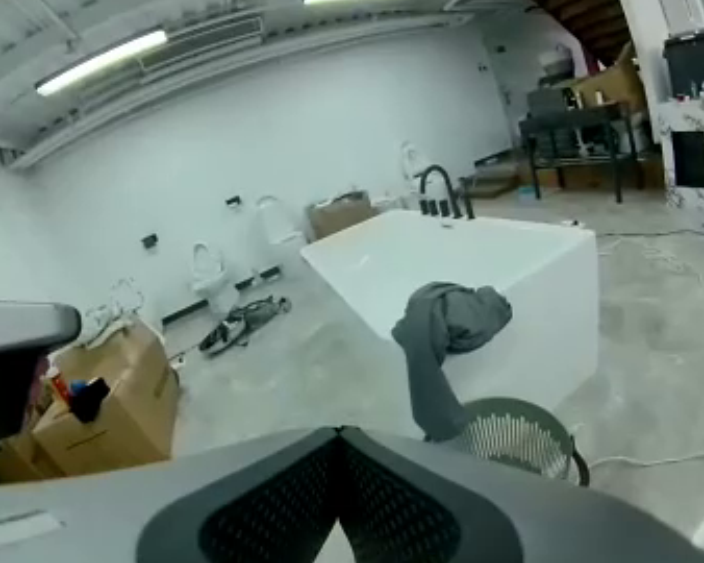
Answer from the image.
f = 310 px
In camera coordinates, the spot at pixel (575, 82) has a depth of 2407 mm.
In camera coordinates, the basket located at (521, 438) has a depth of 749 mm.
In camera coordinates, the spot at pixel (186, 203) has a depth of 3305 mm.
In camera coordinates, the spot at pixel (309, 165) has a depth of 3648 mm.
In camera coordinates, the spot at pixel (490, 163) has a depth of 4389 mm.
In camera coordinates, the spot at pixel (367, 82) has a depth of 3634 mm.
